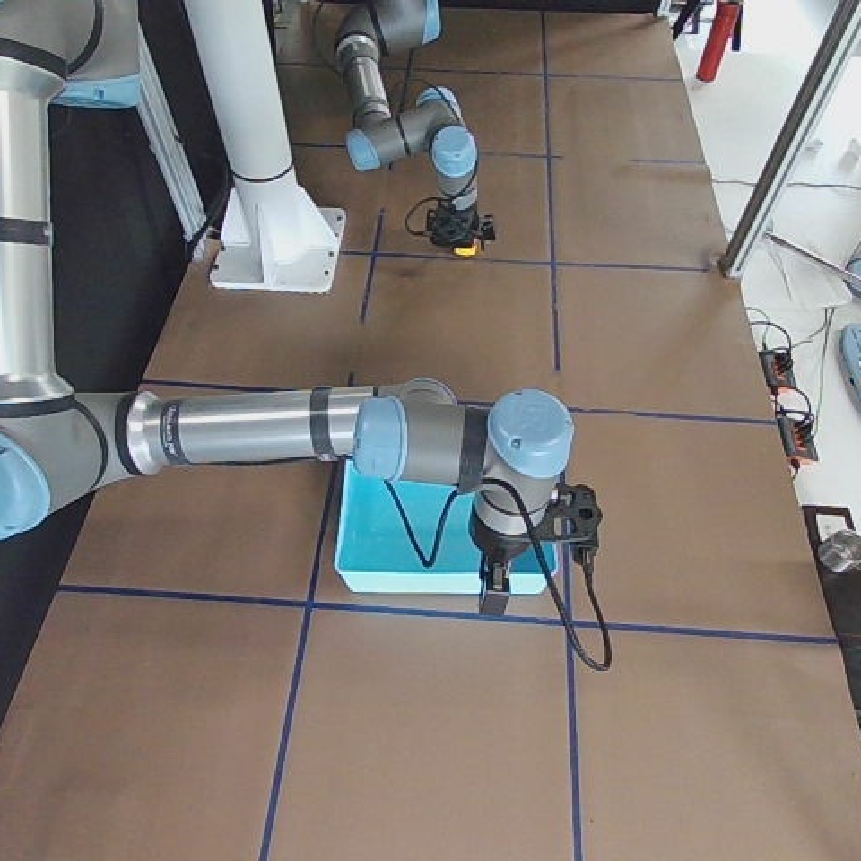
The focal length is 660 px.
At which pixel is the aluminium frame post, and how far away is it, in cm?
(847, 27), 101.9 cm
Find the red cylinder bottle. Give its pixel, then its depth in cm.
(716, 43), 203.0 cm
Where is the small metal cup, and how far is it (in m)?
(842, 549), 1.086 m
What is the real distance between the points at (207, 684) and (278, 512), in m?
0.285
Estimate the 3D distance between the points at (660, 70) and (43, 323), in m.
1.932
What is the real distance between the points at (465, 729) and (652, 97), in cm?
173.0
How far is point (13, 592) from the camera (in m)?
1.089
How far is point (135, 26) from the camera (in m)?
0.676
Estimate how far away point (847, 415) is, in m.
1.354
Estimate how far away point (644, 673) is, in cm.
96.5
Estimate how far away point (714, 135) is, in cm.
193.2
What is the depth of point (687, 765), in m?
0.897
